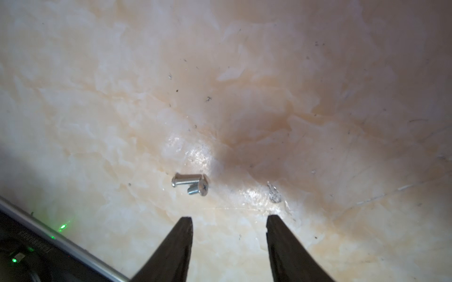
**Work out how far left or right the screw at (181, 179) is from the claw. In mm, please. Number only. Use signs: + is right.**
-38

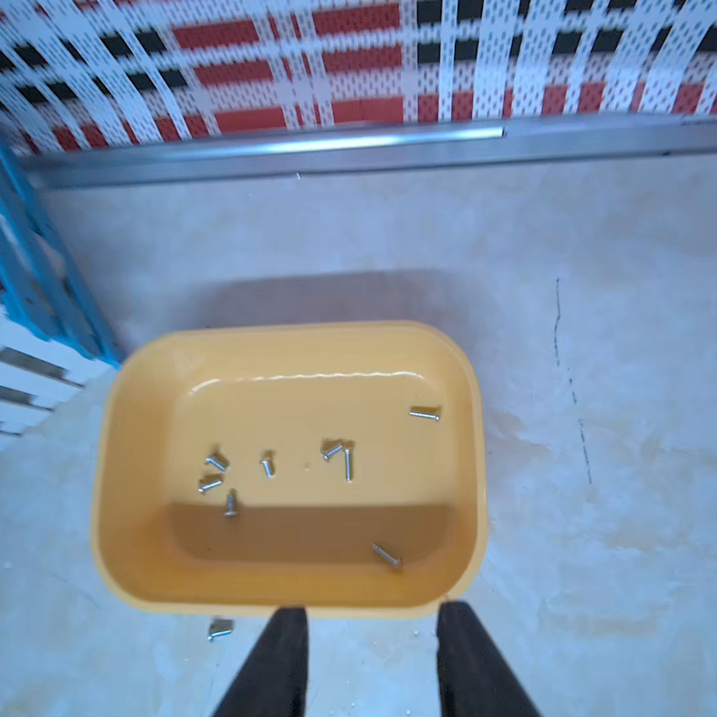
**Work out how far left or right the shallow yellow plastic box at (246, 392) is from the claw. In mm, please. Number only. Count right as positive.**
-96

